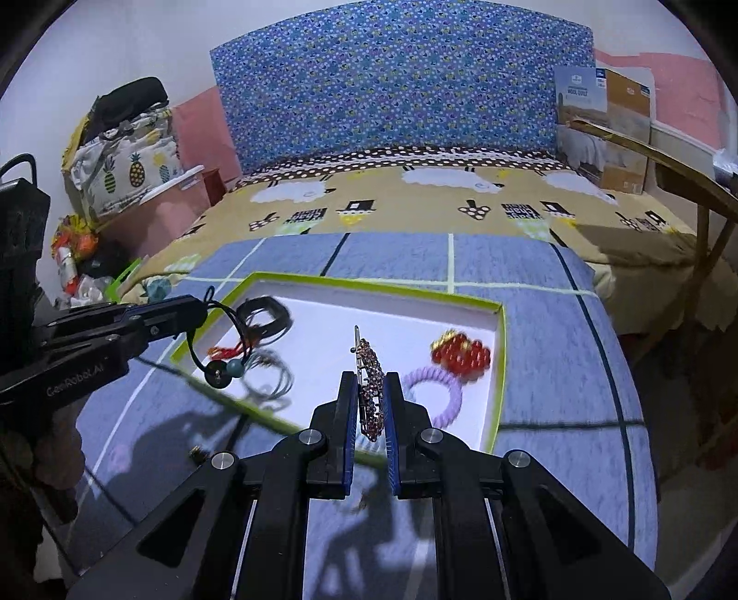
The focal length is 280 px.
The camera is separated from the green-rimmed white tray seen at [501, 369] by 18.3 cm.
The camera is separated from the beaded hair clip seen at [371, 383] by 12.9 cm.
The camera is separated from the small gold trinket seen at [199, 455] by 17.2 cm.
The camera is separated from the surface at [221, 285] by 37.5 cm.
The camera is separated from the surface at [559, 278] by 28.5 cm.
The camera is separated from the surface at [225, 133] by 117.7 cm.
